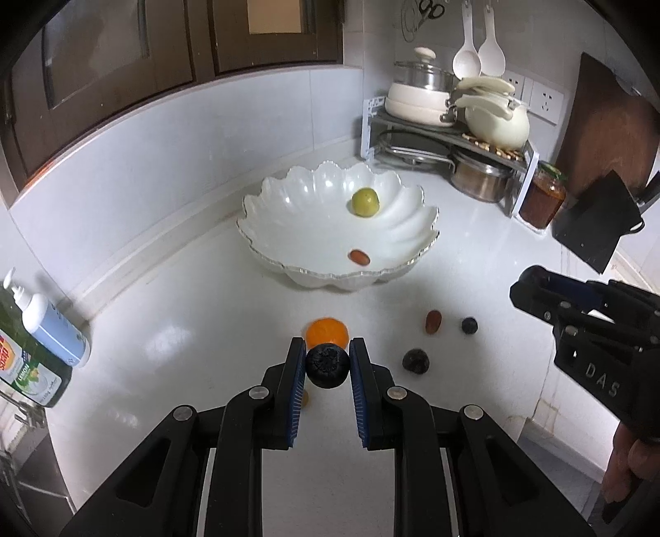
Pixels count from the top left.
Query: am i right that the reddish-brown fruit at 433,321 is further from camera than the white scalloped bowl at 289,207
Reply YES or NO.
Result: NO.
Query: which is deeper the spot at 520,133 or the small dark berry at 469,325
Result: The spot at 520,133.
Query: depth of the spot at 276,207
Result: About 39.4 centimeters.
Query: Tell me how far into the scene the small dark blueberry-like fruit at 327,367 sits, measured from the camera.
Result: About 10.5 centimeters.
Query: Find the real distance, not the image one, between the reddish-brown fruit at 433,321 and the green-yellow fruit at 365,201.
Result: About 21.6 centimeters.
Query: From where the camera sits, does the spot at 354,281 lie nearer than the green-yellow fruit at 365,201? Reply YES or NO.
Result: YES.
